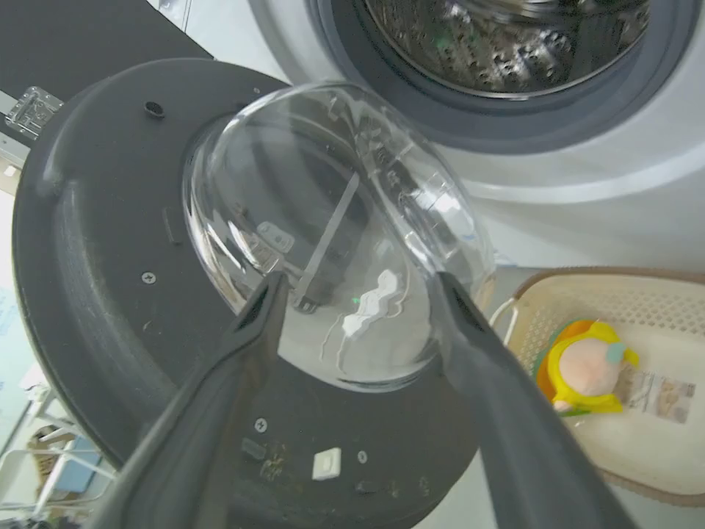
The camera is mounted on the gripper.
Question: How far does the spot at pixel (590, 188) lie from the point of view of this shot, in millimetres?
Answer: 396 mm.

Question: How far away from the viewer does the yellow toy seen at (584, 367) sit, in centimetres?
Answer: 50.9 cm.

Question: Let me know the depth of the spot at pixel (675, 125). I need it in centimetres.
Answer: 29.5 cm.

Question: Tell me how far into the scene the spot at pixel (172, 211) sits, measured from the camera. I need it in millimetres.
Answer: 243 mm.

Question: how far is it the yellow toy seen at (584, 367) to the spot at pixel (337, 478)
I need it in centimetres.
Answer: 43.5 cm.

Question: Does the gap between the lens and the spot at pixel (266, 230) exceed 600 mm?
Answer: No.

